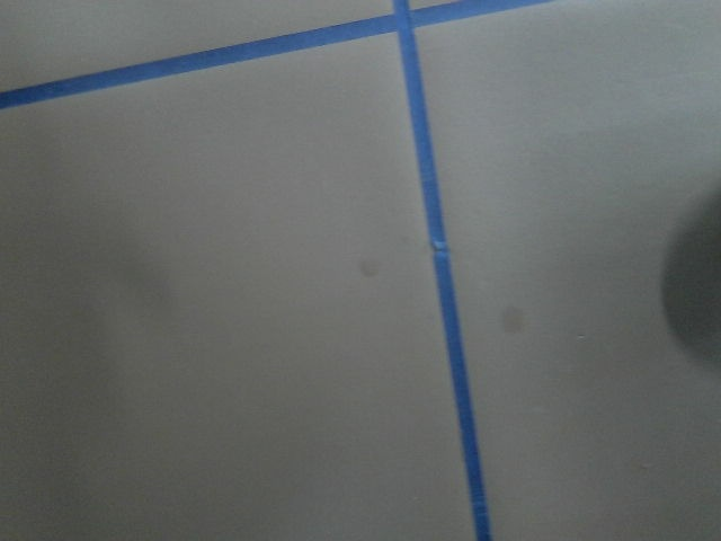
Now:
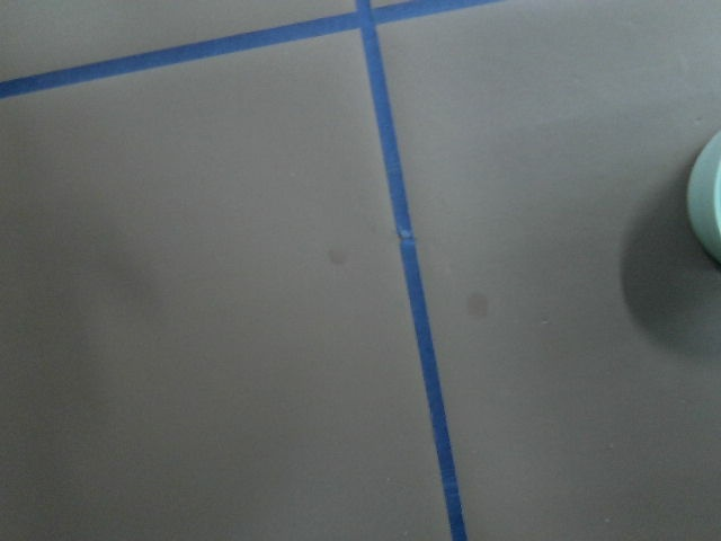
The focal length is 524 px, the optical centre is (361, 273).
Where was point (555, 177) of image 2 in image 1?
[596, 188]
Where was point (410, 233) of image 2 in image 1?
[444, 245]
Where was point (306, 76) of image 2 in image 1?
[340, 81]
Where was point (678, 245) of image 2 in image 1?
out of view
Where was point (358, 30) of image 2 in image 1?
[395, 34]
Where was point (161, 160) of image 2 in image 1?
[190, 167]
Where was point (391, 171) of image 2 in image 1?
[425, 180]
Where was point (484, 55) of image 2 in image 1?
[525, 61]
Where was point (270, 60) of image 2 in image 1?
[303, 64]
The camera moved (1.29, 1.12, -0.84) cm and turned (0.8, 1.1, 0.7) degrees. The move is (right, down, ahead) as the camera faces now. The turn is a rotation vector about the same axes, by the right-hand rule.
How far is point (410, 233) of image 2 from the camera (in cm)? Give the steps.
Match in image 1: (444, 245)
Lens distortion: small
Without the rotation = (444, 245) rotated by (-0.8, -1.1, -0.7) degrees = (433, 251)
Disparity in x = 433 - 410 = 23 px
Pixels from centre = 433 - 361 = 72 px
Depth = (focal length * move right - pixels from centre * move ahead) / disparity = (524 * 1.29 - 72 * (-0.84)) / 23 = (675.96 - (-60.48)) / 23 = 736.44 / 23 = 32.0 cm
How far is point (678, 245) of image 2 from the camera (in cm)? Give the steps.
Match in image 1: out of view, so can't triangulate
Depth ≈ 32.4 cm
